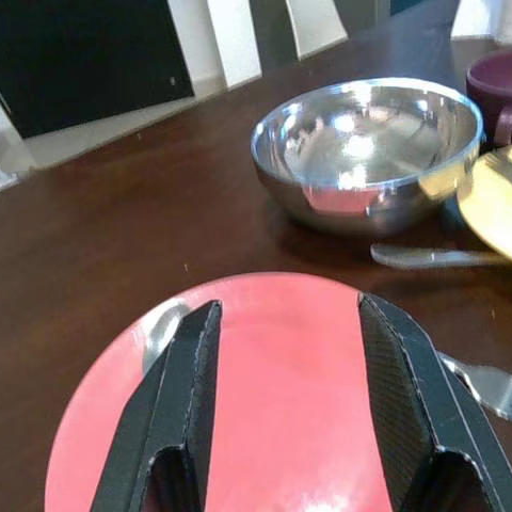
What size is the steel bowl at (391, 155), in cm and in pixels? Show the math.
Actual size ≈ 14.9 cm
Edge pixels: (256, 168), (478, 147)
Apparent size = √((478 - 256)² + (168 - 147)²) = 223 px
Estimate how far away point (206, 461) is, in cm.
7.9
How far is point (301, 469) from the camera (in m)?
0.212
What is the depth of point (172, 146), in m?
0.527
